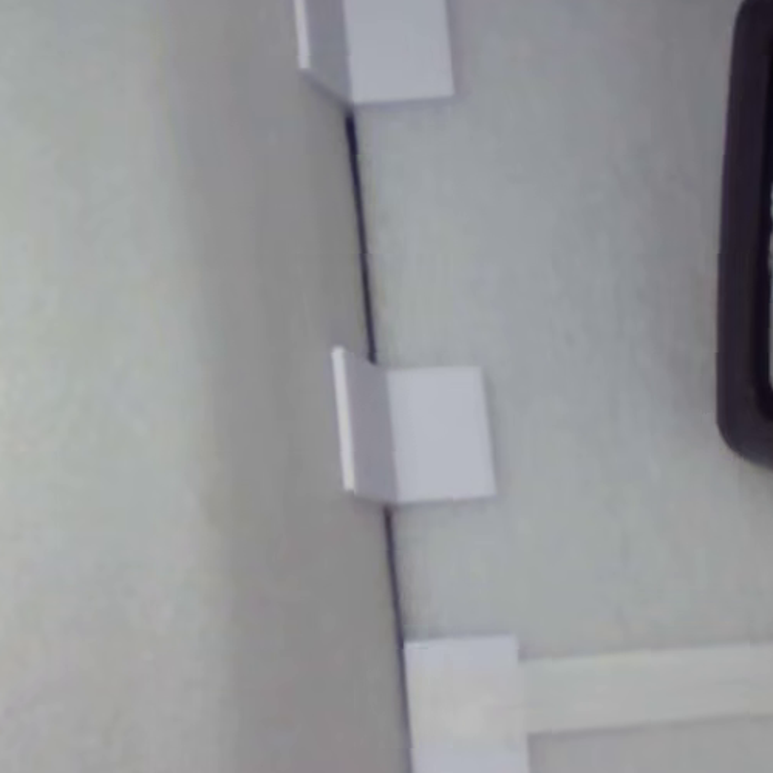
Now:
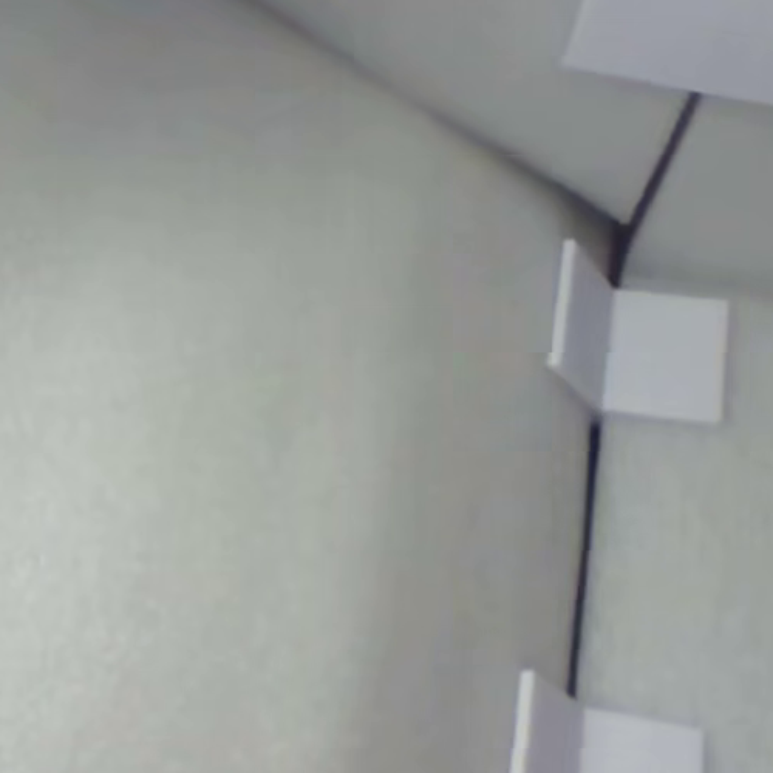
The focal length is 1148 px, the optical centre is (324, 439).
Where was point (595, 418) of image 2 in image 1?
[346, 108]
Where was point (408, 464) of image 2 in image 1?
[199, 180]
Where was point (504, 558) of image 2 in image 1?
[296, 250]
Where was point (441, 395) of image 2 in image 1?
[212, 110]
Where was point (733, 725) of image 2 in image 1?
[501, 350]
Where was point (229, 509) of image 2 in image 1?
[56, 250]
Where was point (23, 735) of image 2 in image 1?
out of view
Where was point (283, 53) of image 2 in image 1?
out of view
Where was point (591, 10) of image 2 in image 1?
out of view
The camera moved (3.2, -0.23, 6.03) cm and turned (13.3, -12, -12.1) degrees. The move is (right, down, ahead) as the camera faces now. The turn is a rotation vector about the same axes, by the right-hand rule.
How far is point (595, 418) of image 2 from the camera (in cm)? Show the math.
Same point in image 1: (346, 108)
Lens distortion: small
Without the rotation = (346, 108) rotated by (-13.3, 12, 12.1) degrees = (626, 414)
Shift in x = 626 − 595 = 31 px
Pixels from centre = 626 − 324 = 302 px
Depth = (focal length × move right − pixels from centre × move ahead) / shift = (1148 × 3.2 − 302 × 6.03) / 31 = (3673.6 − 1821.06) / 31 = 1852.54 / 31 = 59.8 cm
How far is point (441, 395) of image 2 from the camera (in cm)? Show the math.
Same point in image 1: (212, 110)
Lens distortion: small
Without the rotation = (212, 110) rotated by (-13.3, 12, 12.1) degrees = (494, 392)
Shift in x = 494 − 441 = 53 px
Pixels from centre = 494 − 324 = 170 px
Depth = (focal length × move right − pixels from centre × move ahead) / shift = (1148 × 3.2 − 170 × 6.03) / 53 = (3673.6 − 1025.1) / 53 = 2648.5 / 53 = 50.0 cm
